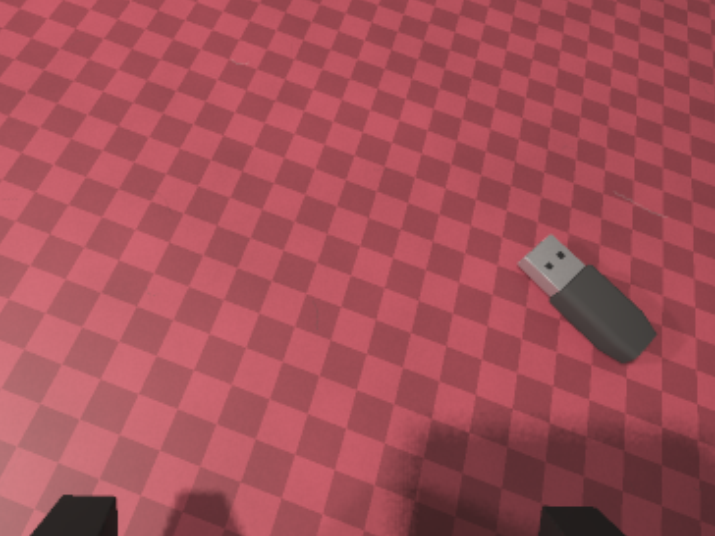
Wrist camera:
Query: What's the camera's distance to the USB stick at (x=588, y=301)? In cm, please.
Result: It's about 14.7 centimetres away.
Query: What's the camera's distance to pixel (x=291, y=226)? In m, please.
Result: Looks like 0.143 metres.
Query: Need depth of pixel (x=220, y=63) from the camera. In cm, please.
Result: Close to 16.0 centimetres.
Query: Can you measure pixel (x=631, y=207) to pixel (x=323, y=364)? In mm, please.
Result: Best guess: 108 millimetres.
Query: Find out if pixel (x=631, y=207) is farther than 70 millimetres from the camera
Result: Yes
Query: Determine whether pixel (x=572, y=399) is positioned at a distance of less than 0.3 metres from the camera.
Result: Yes
